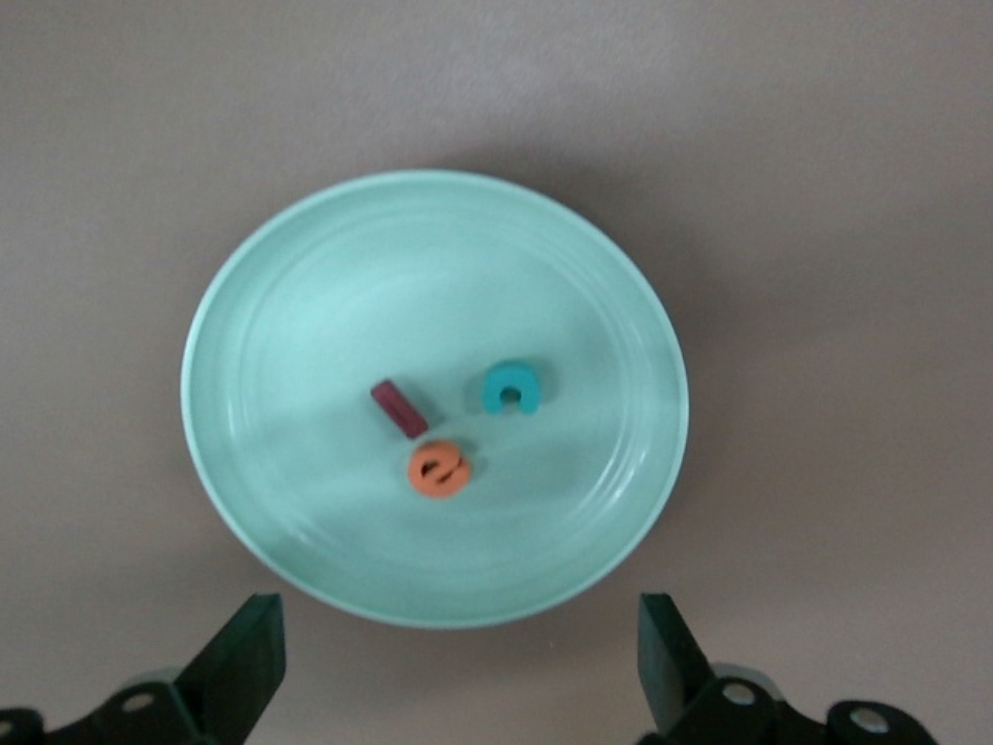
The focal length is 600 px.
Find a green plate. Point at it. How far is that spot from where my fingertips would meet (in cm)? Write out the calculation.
Where the fingertips would meet: at (463, 606), depth ≈ 16.4 cm
Green plate: at (280, 512), depth ≈ 25.9 cm
Ahead = object depth − fingertip depth = 25.9 − 16.4 = 9.5 cm
Right of the fingertips ≈ -8.5 cm
Down from the fingertips ≈ -0.4 cm
Total distance = √(ahead² + right² + down²) = √(9.5² + (-8.5)² + (-0.4)²) = 12.8 cm
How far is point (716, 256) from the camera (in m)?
0.237
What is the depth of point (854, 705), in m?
0.101
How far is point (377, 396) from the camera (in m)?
0.245
